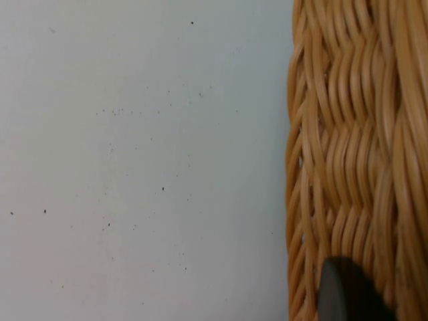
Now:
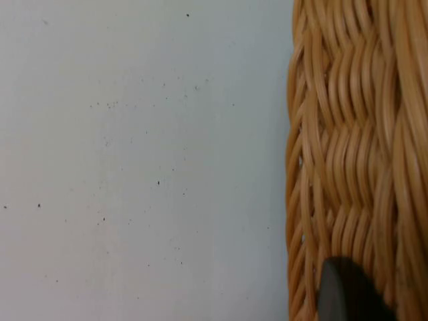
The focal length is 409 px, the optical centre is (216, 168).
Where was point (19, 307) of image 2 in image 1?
[24, 313]
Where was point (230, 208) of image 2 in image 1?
[233, 213]
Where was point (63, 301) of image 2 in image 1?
[69, 307]
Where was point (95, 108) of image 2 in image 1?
[99, 114]
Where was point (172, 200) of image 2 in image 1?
[176, 206]
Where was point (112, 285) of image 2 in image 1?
[116, 291]
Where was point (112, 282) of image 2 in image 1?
[116, 288]
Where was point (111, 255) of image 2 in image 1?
[115, 261]
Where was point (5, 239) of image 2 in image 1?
[11, 245]
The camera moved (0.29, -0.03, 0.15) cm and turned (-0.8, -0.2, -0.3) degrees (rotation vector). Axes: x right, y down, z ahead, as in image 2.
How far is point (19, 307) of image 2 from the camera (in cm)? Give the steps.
Match in image 1: (24, 313)
Lens distortion: small
Without the rotation = (24, 313) rotated by (0.8, 0.2, 0.3) degrees = (26, 305)
Parallax in x = 26 - 19 = 7 px, too small to triangulate
Depth by eye ≈ 19.3 cm
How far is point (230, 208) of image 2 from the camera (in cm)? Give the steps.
Match in image 1: (233, 213)
Lens distortion: small
Without the rotation = (233, 213) rotated by (0.8, 0.2, 0.3) degrees = (234, 207)
Parallax in x = 234 - 230 = 4 px, too small to triangulate
Depth by eye ≈ 26.5 cm
